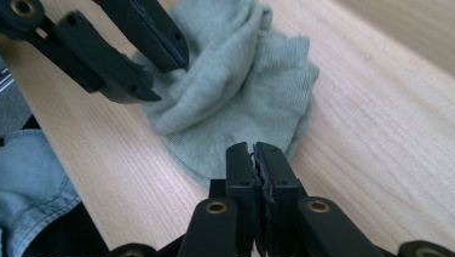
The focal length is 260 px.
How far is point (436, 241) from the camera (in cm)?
10.2
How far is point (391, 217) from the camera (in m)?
0.11
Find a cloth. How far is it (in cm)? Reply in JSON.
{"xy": [236, 101], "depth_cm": 11.5}
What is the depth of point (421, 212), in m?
0.11
